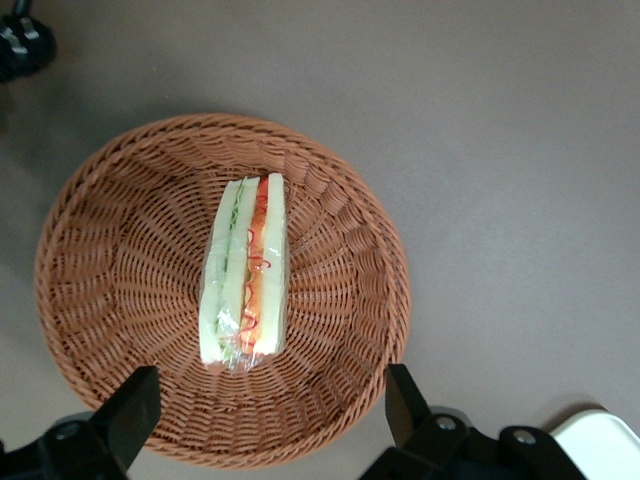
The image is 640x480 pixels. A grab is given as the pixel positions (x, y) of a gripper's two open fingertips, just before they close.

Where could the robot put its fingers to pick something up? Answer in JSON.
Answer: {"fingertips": [[182, 299], [304, 299]]}

